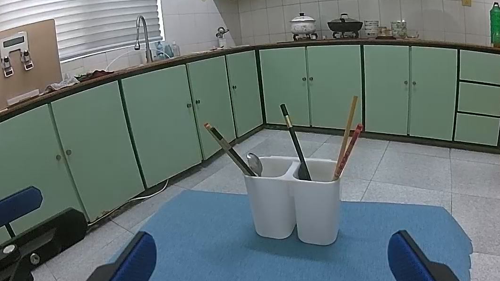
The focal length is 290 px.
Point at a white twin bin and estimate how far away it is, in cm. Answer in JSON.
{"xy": [286, 201], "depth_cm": 44.2}
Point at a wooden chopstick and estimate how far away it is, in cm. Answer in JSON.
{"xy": [230, 152], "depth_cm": 42.2}
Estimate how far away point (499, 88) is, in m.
1.503
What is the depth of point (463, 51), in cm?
155.4
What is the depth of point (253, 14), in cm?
279.6
